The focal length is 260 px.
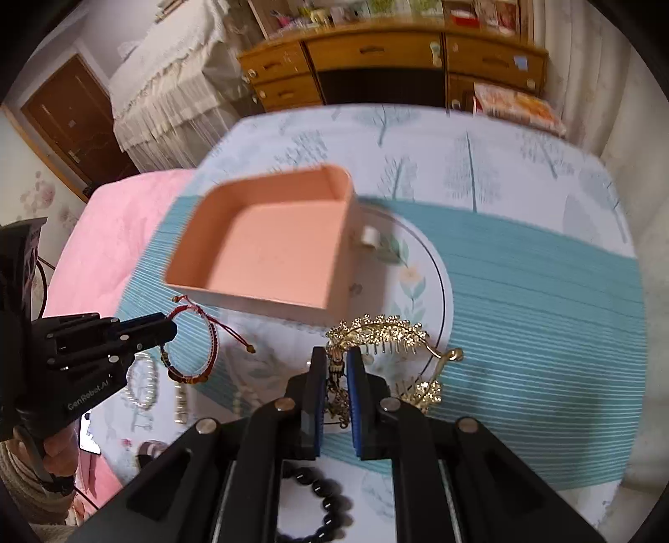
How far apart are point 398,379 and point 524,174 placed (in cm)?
26.1

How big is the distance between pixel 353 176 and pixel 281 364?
0.205 metres

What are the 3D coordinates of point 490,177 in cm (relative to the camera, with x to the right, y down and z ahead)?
(16.7, -11.9, 22.0)

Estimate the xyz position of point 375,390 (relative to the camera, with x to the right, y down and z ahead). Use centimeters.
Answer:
(1.4, 3.7, 8.5)

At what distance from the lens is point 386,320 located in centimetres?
14.9

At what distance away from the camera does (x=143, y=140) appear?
4.077 ft

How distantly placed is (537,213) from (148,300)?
1.545 ft

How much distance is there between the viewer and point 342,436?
16.3 cm

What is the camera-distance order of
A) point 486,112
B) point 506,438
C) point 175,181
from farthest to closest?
point 175,181, point 486,112, point 506,438

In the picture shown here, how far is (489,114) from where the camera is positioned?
1.433 feet

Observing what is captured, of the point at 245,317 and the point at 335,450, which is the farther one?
the point at 245,317

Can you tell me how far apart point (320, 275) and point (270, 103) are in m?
1.161

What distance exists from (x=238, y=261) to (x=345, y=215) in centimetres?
13.0

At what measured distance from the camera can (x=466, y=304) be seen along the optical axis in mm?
179

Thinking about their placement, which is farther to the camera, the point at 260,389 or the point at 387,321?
the point at 260,389

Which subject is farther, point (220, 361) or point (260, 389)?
point (220, 361)

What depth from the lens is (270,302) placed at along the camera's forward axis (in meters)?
0.173

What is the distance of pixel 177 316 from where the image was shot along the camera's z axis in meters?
0.249

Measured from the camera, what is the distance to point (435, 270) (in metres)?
0.197

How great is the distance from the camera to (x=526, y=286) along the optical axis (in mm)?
169

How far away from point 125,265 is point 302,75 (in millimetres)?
948

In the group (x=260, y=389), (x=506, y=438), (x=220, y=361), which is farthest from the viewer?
(x=220, y=361)

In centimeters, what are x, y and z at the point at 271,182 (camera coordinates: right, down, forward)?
(-6.5, -10.7, 24.0)
